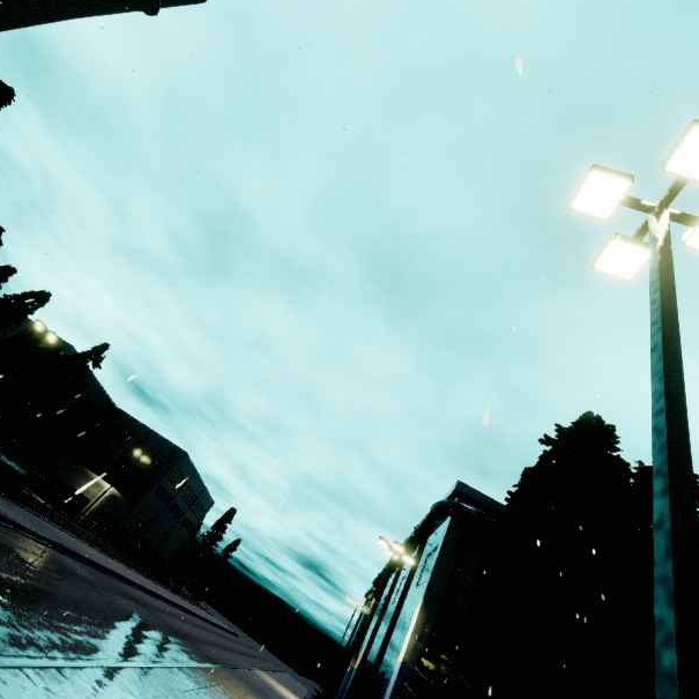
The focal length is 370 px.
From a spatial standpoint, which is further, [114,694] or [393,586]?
[393,586]

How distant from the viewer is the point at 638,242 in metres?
6.17

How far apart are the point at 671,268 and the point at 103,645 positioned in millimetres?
17961

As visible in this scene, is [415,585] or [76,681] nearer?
[76,681]

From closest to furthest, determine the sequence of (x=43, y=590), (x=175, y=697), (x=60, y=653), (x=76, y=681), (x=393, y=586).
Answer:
(x=76, y=681) < (x=60, y=653) < (x=175, y=697) < (x=43, y=590) < (x=393, y=586)

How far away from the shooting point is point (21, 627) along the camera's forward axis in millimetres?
9198

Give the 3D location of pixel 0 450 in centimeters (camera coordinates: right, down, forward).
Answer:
(-2272, 655, 2447)

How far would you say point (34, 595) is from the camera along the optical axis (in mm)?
12072

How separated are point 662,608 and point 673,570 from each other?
9.3 inches

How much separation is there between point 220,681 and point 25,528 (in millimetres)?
12954

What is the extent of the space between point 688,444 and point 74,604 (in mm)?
19651

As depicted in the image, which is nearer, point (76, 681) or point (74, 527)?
point (76, 681)

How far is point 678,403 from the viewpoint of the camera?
318 cm

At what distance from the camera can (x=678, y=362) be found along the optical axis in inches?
138

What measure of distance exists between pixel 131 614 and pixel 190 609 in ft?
115

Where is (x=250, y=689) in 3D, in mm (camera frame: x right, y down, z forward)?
(-6046, 20785, 22930)

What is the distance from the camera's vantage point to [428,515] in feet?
88.4

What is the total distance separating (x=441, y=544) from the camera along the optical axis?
2355 cm

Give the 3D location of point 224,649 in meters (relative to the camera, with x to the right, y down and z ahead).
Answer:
(-12.19, 29.48, 36.76)

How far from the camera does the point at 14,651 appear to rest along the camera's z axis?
7931mm

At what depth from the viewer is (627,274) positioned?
655cm

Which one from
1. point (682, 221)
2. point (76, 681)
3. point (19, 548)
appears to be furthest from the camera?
point (19, 548)

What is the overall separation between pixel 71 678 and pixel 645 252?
13.7m
